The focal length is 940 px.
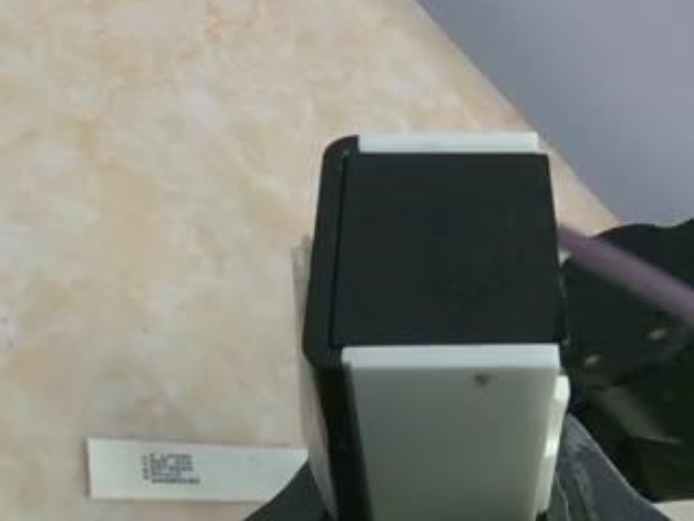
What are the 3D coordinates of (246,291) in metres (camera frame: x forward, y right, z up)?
(0.536, -0.055, -0.018)

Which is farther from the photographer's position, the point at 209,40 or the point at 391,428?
the point at 209,40

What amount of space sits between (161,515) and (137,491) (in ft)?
0.05

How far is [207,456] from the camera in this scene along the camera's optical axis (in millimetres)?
460

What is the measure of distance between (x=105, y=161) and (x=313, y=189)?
0.13m

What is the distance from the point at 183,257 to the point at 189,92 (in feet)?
0.44

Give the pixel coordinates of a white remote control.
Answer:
(447, 448)

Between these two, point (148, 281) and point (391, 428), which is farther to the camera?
point (148, 281)

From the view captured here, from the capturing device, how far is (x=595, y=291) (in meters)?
0.28

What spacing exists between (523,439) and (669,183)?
2.546 ft

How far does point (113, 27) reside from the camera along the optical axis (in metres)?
0.61

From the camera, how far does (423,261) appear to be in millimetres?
86

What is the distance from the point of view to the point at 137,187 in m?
0.54

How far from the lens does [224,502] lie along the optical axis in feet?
1.48

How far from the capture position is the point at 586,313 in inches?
11.20

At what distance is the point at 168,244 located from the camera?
1.732 ft

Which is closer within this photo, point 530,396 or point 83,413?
point 530,396

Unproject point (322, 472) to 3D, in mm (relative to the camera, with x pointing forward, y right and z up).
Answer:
(98, -2, -22)
